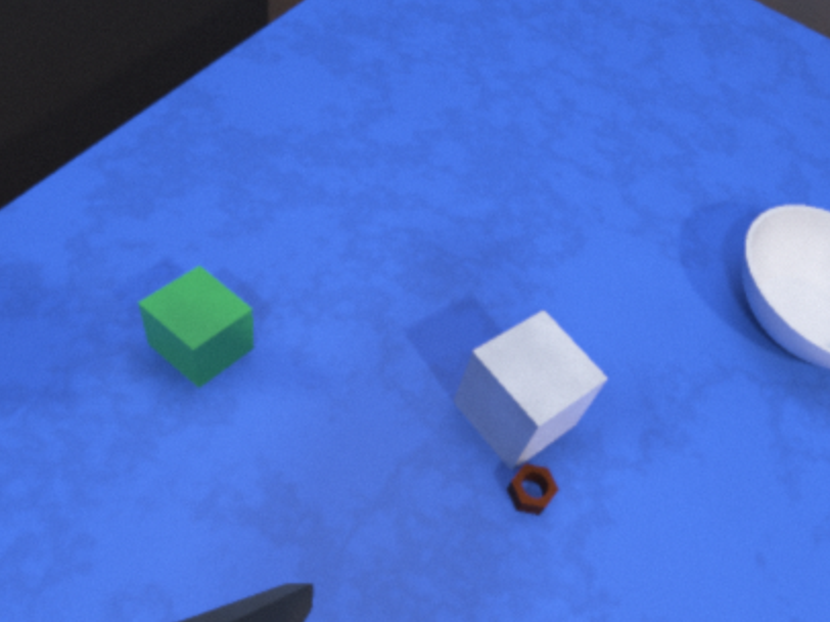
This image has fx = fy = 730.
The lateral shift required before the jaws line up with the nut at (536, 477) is 0.9 cm to the left.
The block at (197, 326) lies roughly 21.8 cm from the fingertips.
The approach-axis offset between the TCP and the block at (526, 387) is 16.3 cm.
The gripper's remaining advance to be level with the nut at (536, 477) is 18.4 cm.
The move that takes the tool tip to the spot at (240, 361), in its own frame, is 14.3 cm to the left, 4.7 cm up and 17.9 cm forward.
